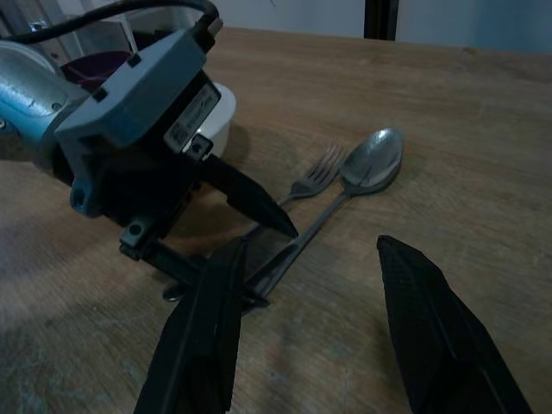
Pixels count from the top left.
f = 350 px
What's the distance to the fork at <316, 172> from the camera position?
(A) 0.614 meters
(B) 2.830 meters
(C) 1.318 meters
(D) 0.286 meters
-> (D) 0.286 meters
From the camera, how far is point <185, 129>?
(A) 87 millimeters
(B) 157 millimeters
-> (B) 157 millimeters
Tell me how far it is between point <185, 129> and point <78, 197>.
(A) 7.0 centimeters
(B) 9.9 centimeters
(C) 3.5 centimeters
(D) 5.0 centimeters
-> (A) 7.0 centimeters
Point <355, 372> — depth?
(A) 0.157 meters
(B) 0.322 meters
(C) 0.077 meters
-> (A) 0.157 meters
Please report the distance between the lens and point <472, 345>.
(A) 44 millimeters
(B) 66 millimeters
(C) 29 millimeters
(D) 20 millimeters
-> (B) 66 millimeters
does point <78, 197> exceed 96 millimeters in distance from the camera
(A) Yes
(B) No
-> (A) Yes
